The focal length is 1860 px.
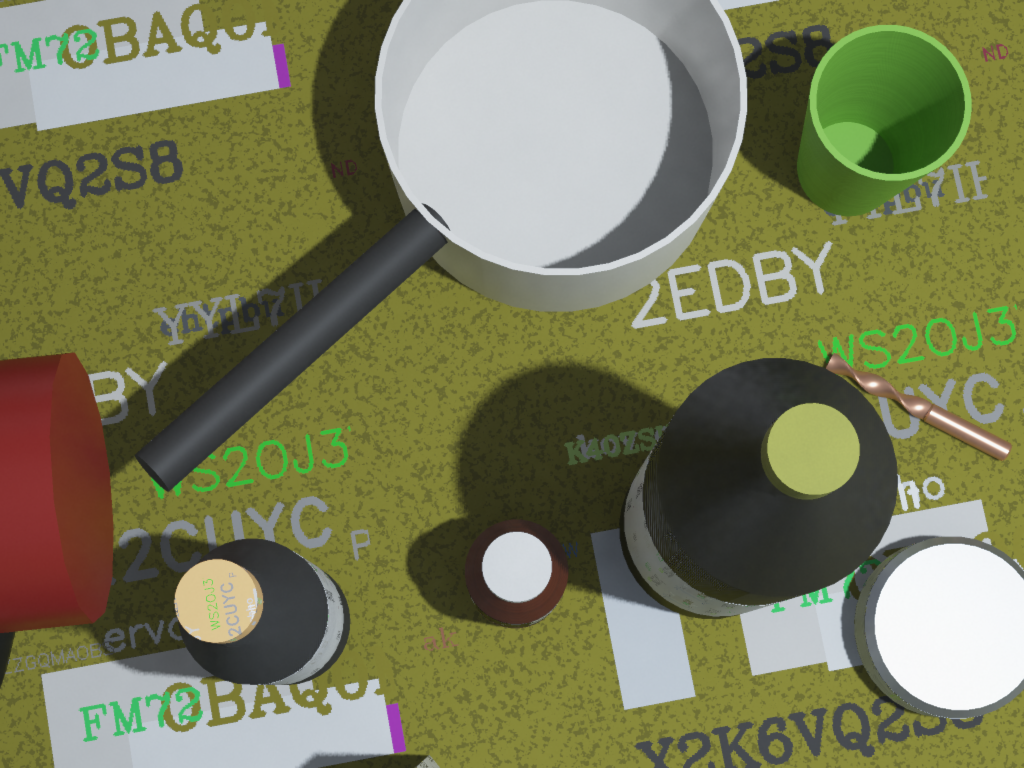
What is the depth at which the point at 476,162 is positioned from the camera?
36.79 inches

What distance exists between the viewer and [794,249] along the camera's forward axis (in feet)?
3.058

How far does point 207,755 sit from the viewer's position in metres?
0.891

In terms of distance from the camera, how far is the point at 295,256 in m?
0.930

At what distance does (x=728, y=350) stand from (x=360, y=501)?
7.76 inches

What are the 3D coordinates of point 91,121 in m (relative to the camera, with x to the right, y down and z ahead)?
(-0.213, -0.133, 0.941)

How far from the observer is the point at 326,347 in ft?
2.694

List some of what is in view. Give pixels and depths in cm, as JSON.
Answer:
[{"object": "cup", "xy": [880, 118], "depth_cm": 92.4}]

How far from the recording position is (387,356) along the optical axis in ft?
3.026

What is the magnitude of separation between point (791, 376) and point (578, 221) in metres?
0.283

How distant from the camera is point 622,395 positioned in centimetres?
92.0

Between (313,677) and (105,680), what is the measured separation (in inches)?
4.04

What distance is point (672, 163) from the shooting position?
93.5 cm

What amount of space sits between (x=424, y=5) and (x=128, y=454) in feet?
0.860

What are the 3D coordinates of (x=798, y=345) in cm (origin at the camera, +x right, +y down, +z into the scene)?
(14.3, -1.9, 92.4)
